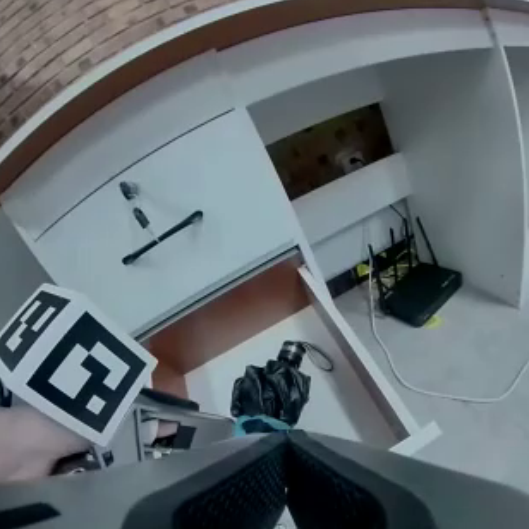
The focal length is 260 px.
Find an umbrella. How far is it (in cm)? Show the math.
Location: (270, 392)
Edge pixels: (244, 371), (309, 393)
Size in the image = √((309 - 244)² + (393 - 371)²) = 69 px
Actual size ≈ 9.4 cm
Distance = focal length · actual size / size in the image = 260 · 9.4 / 69 = 35.4 cm
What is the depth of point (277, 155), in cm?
77.9
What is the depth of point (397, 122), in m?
0.65
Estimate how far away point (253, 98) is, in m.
0.26
